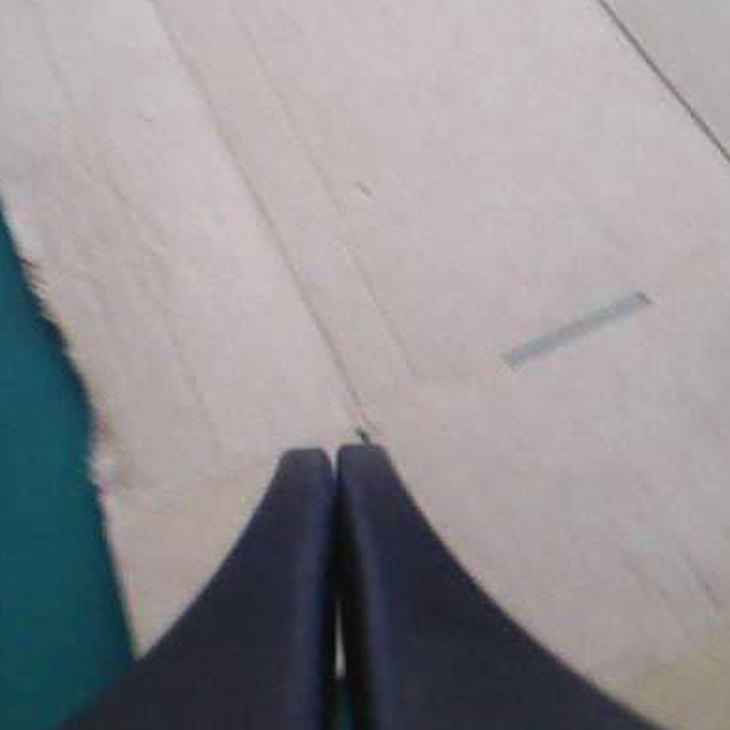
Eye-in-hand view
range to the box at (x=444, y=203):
378 mm.
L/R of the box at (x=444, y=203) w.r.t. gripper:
Right.
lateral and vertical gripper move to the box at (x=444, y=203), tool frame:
50 mm right, 36 mm down.
